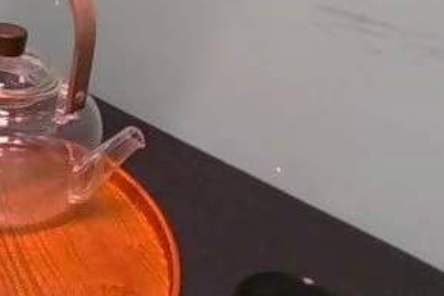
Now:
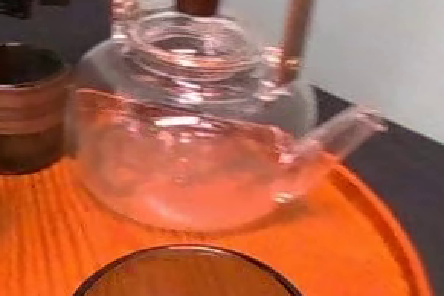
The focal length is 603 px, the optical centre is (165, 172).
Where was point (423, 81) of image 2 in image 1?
[198, 106]
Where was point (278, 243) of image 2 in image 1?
[74, 234]
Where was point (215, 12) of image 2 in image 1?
[22, 53]
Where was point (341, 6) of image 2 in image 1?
[136, 43]
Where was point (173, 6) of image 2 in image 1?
out of view
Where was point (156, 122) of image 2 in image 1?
out of view
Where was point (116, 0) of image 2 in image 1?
out of view
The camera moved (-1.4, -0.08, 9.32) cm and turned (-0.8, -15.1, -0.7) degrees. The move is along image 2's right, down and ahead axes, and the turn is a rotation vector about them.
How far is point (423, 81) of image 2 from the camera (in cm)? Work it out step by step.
Match in image 1: (198, 106)
Lens distortion: small
Corrected for the turn = (198, 106) rotated by (0.8, 15.1, 0.7) degrees = (365, 95)
Shift in x = 365 - 423 = -58 px
Pixels from centre = 365 - 165 = 200 px
Depth = (focal length · move right - pixels from centre · move ahead) / shift = (603 · (-1.4) - 200 · 9.32) / (-58) = (-844.2 - 1864) / (-58) = -2708.2 / (-58) = 46.7 cm
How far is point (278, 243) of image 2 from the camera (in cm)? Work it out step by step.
Match in image 1: (74, 234)
Lens distortion: small
Corrected for the turn = (74, 234) rotated by (0.8, 15.1, 0.7) degrees = (233, 225)
Shift in x = 233 - 278 = -45 px
Pixels from centre = 233 - 165 = 68 px
Depth = (focal length · move right - pixels from centre · move ahead) / shift = (603 · (-1.4) - 68 · 9.32) / (-45) = (-844.2 - 633.76) / (-45) = -1477.96 / (-45) = 32.8 cm
